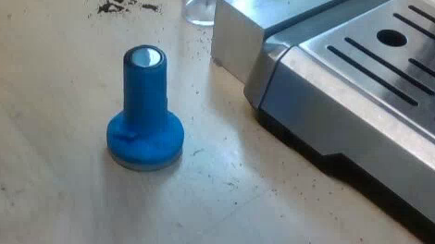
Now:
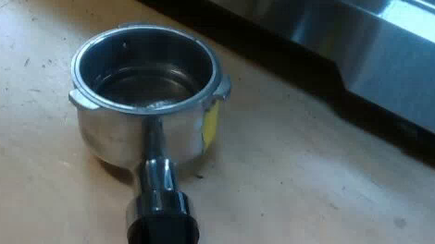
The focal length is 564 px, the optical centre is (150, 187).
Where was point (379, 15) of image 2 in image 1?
out of view
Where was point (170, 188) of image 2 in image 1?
out of view
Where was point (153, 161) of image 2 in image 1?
out of view
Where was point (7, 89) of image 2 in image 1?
out of view
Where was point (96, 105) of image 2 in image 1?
out of view
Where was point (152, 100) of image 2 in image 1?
out of view
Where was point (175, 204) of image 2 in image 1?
out of view
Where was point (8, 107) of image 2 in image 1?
out of view
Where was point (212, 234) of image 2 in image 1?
out of view
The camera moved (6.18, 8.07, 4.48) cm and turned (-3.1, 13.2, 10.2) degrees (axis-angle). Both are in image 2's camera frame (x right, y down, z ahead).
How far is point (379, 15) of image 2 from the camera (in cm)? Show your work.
Same point in image 1: out of view, so can't triangulate
Estimated depth: about 23.3 cm
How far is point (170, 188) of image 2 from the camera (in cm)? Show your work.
Same point in image 1: out of view, so can't triangulate
Estimated depth: about 21.0 cm
